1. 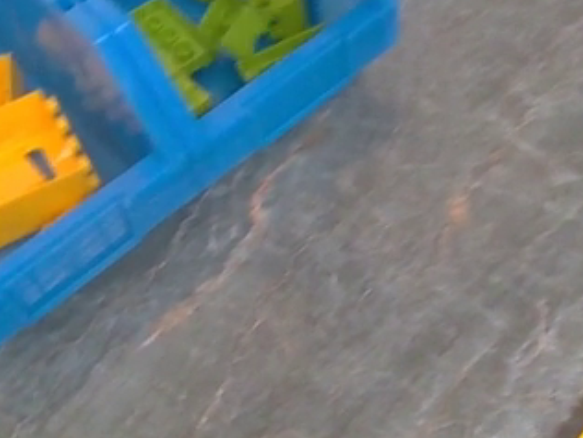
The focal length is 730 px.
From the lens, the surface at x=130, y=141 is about 0.398 m away.
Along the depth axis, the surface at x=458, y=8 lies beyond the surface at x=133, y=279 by 0.092 m.
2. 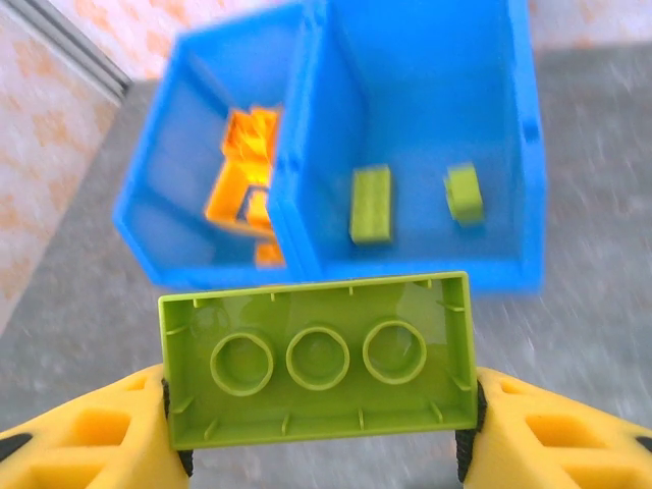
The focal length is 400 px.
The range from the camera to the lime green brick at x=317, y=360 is 0.083 m.
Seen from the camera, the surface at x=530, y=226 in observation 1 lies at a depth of 0.393 m.
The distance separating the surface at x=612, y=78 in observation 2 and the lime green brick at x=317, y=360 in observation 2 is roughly 0.371 m.
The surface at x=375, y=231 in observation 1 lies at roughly 0.403 m from the camera.
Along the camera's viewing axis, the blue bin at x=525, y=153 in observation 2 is 0.207 m out.
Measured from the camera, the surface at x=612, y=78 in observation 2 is 0.324 m away.
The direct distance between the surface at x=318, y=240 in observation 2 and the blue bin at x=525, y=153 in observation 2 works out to 0.139 m.
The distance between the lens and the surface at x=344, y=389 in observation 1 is 0.353 m.
